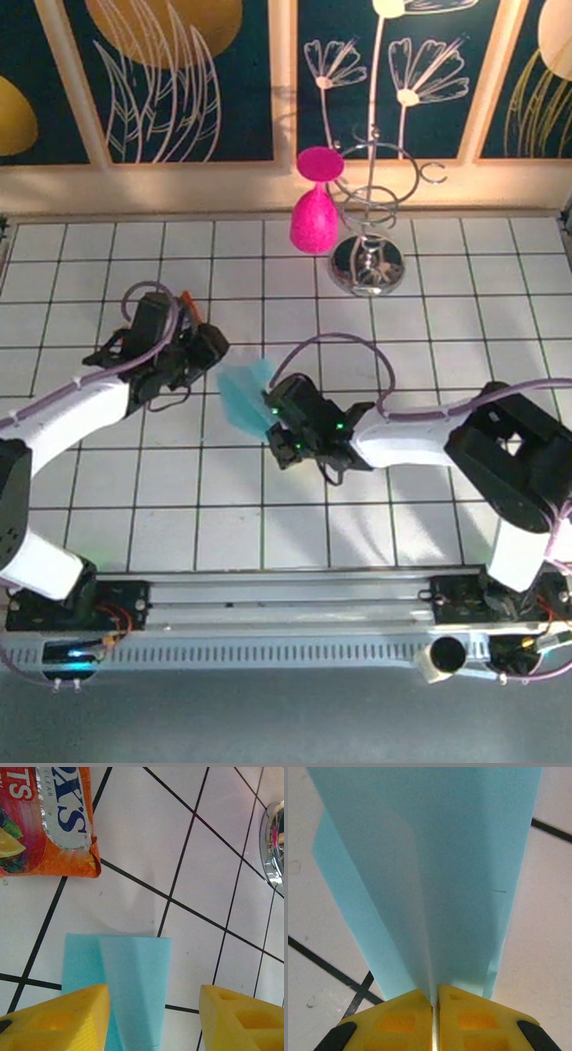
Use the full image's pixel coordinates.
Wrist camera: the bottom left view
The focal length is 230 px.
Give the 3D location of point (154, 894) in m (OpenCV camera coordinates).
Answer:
(0.012, -0.014, 0.220)

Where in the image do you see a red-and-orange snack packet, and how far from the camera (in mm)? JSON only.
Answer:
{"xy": [22, 820], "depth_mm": 129}

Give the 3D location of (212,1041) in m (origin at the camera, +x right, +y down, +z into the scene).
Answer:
(0.023, 0.043, 0.075)

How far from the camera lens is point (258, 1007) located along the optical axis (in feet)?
0.230

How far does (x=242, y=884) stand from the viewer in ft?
1.001

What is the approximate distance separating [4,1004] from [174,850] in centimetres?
18.8

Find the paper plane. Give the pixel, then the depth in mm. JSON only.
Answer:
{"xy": [134, 979], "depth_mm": 207}

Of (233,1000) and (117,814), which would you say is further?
(117,814)

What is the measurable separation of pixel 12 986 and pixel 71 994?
0.309 ft

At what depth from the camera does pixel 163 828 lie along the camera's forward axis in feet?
0.739

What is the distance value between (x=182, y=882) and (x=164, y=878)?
24 millimetres

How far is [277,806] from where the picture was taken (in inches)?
13.21

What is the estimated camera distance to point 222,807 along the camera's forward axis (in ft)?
0.916

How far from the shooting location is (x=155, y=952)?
0.220m

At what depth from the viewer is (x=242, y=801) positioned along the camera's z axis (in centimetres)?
30.4

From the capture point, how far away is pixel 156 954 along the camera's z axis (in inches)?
8.69

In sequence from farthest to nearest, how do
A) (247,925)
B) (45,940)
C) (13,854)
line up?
(247,925), (45,940), (13,854)

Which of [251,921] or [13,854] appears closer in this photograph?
[13,854]
